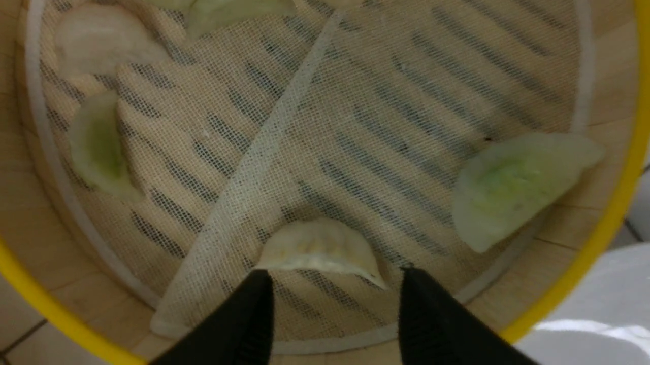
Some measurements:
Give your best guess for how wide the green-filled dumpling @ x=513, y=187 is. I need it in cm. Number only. 3.2
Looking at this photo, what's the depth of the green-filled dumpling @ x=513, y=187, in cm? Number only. 17.6
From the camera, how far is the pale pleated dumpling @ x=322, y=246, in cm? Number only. 18.2
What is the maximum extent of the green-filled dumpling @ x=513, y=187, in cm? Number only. 5.6
